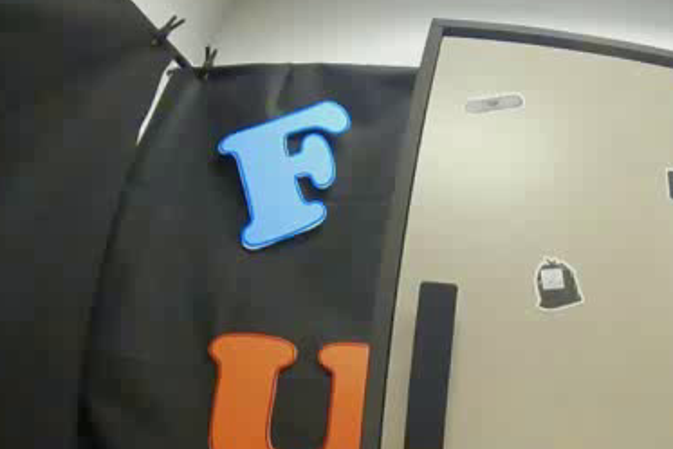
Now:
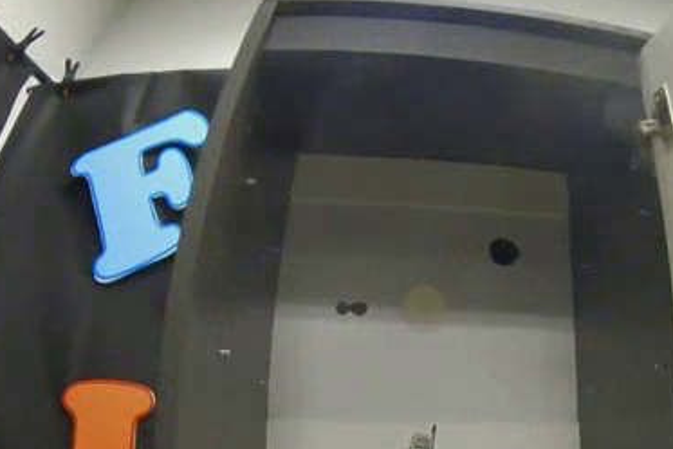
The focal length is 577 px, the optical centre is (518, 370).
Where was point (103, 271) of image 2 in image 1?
[250, 239]
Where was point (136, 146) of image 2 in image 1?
[281, 130]
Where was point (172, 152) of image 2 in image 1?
[314, 137]
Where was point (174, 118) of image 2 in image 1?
[315, 107]
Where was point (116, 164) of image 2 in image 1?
[262, 145]
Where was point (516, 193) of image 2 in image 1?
hidden
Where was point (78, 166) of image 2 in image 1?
[225, 145]
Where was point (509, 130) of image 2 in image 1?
hidden
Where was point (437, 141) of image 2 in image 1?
hidden
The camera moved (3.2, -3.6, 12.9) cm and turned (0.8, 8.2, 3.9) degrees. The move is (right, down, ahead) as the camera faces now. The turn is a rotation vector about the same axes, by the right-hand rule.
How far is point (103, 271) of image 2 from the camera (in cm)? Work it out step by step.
Same point in image 1: (250, 239)
Lens distortion: too large to triangulate
Depth by eye ≈ 72.2 cm
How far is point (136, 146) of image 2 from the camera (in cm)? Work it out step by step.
Same point in image 1: (281, 130)
Lens distortion: too large to triangulate
Depth by eye ≈ 78.7 cm
